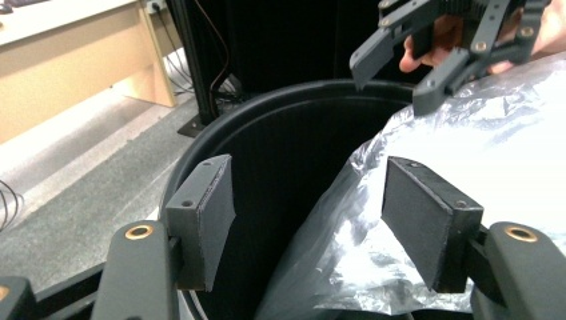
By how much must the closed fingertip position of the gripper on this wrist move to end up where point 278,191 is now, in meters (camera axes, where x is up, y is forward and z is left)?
(-0.023, 0.170, 0.014)

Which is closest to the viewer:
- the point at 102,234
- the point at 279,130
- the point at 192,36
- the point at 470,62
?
the point at 470,62

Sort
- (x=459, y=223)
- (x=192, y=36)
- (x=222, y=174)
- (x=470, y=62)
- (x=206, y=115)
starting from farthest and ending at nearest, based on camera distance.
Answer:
(x=206, y=115)
(x=192, y=36)
(x=470, y=62)
(x=222, y=174)
(x=459, y=223)

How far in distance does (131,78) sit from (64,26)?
0.713 meters

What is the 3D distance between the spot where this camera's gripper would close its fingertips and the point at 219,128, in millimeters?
120

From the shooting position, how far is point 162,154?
5.393 ft

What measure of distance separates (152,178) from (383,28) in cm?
151.5

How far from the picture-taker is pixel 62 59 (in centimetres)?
135.6

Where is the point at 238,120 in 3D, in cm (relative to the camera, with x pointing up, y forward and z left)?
(3.1, 22.8, 3.5)

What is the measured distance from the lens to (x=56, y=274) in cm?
113.3

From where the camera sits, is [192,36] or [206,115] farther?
[206,115]

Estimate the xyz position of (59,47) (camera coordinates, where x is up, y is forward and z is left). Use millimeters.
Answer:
(525, 1335, 1038)

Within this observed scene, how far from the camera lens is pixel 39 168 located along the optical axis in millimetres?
1613

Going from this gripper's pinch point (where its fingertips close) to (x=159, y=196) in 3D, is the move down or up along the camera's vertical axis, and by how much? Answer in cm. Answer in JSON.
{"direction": "down", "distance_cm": 17.1}

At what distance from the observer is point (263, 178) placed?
0.873 feet

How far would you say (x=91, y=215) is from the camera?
1.342m

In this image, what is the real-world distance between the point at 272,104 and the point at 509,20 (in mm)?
171

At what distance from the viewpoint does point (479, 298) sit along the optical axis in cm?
6.5

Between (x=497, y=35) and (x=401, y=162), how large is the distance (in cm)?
13.8

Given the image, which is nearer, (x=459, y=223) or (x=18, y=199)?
(x=459, y=223)

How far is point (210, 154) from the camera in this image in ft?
0.683

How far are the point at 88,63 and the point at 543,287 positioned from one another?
1.839 metres

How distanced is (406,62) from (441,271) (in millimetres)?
217

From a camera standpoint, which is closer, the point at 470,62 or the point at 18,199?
the point at 470,62

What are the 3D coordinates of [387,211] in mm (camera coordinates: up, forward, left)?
(-19, 105, -38)

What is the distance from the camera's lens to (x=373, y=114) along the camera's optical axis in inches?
10.33

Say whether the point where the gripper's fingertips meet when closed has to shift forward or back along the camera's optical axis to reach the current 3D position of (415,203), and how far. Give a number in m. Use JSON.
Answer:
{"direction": "back", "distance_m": 0.030}
